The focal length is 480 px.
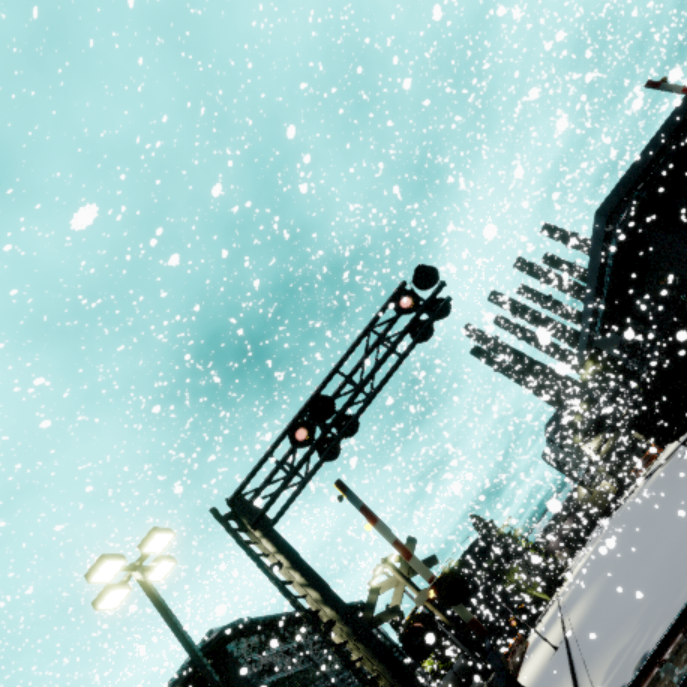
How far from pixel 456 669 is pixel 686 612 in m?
33.1

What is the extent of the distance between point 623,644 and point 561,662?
5.81 m

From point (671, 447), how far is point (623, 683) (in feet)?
130

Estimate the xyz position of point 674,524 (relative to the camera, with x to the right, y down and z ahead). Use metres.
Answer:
(11.46, 6.26, 15.20)

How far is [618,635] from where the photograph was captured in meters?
11.6

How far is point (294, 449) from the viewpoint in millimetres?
11890

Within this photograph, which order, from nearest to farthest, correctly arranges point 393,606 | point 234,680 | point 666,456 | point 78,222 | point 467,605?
point 78,222 → point 393,606 → point 234,680 → point 666,456 → point 467,605

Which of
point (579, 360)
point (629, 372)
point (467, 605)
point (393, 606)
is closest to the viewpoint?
point (393, 606)

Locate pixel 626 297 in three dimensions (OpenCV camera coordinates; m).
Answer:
(19.87, -3.10, 32.64)

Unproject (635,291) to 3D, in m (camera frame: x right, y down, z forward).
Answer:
(19.72, -3.38, 31.39)

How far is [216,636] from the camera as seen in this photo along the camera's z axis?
26.6 metres

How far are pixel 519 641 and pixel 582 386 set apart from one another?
4775cm

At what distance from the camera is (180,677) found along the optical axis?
85.7 feet

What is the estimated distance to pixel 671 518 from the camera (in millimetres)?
16624

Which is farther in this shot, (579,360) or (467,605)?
(467,605)

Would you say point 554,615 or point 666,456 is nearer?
point 554,615

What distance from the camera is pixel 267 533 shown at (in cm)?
1146

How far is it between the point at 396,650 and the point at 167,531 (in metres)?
41.9

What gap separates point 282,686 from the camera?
90.7ft

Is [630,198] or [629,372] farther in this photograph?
[629,372]

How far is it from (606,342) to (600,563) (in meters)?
18.2

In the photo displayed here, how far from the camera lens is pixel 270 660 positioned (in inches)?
1164

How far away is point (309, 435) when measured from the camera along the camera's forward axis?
1145 centimetres
